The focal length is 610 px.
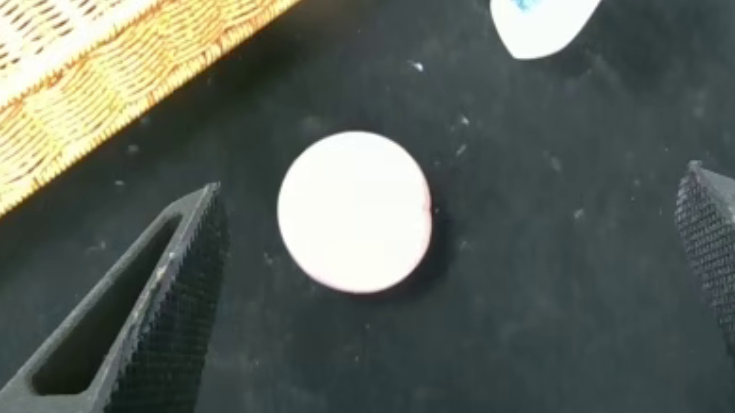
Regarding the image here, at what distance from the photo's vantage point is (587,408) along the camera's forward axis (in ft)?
0.86

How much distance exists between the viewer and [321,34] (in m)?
0.32

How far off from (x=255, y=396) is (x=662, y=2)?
0.30 metres

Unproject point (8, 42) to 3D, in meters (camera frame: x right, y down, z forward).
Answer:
(-0.136, -0.062, 0.239)

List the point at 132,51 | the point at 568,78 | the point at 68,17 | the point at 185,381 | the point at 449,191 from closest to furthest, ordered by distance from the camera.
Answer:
the point at 185,381 < the point at 68,17 < the point at 132,51 < the point at 449,191 < the point at 568,78

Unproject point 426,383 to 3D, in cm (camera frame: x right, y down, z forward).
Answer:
(2.6, 7.8, 26.5)

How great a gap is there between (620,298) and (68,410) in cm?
26.0

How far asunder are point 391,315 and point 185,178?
11.7 centimetres

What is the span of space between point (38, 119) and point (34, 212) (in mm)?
53

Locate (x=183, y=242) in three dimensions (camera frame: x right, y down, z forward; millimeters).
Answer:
(-29, 6, 99)

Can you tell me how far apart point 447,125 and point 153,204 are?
146 millimetres

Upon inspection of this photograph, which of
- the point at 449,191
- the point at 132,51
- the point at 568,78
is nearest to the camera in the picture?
the point at 132,51

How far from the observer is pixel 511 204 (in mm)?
292

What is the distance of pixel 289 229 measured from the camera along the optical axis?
0.26 metres

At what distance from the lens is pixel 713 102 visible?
314mm

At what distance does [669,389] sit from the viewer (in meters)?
0.27

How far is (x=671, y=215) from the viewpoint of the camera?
0.966 ft

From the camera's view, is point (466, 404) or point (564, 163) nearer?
point (466, 404)

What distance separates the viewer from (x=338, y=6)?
1.065 feet

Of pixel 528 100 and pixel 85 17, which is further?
pixel 528 100

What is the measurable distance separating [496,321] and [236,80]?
17.4 cm

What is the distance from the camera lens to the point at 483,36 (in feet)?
1.05

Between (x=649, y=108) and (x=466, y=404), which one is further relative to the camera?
(x=649, y=108)
